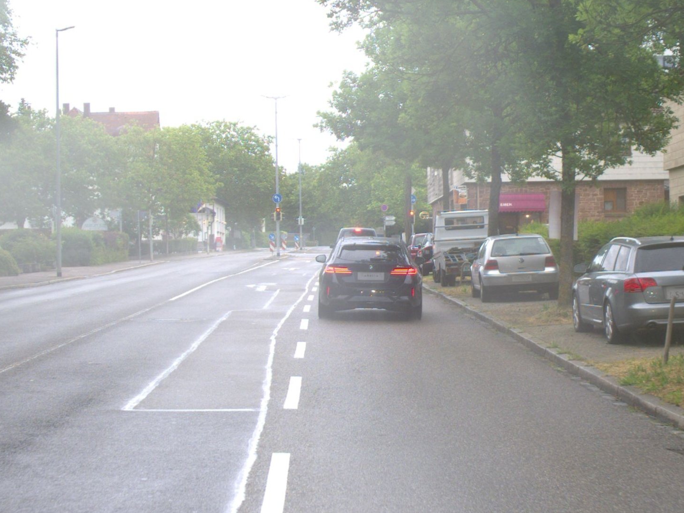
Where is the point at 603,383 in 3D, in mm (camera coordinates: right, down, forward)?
(2794, 1349, 17249)

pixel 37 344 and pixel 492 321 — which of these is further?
pixel 492 321

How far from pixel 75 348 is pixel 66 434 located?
30.0 ft

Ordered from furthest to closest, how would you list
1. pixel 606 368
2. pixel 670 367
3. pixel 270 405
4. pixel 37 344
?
pixel 37 344, pixel 606 368, pixel 670 367, pixel 270 405

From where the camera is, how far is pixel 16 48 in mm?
54144

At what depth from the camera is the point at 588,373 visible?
61.0ft

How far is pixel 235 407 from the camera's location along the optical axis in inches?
575

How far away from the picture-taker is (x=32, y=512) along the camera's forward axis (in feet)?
29.6

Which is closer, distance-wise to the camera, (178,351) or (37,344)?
(178,351)

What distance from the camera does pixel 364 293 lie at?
28.4 meters

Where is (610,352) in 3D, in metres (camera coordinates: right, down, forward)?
(3.38, 1.20, 20.37)

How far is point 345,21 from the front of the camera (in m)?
28.7

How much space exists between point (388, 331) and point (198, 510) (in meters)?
16.5

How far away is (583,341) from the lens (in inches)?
870

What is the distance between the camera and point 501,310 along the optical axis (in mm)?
30200

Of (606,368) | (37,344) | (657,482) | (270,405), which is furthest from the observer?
(37,344)

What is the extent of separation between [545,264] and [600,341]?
12.5 m

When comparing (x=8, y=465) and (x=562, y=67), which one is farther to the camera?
(x=562, y=67)

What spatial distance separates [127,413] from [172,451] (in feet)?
7.73

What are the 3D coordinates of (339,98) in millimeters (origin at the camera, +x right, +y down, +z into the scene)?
(-96, -5215, 53772)

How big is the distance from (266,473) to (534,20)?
58.8 ft

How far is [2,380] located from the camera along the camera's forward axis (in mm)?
16737

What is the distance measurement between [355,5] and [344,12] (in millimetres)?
1564
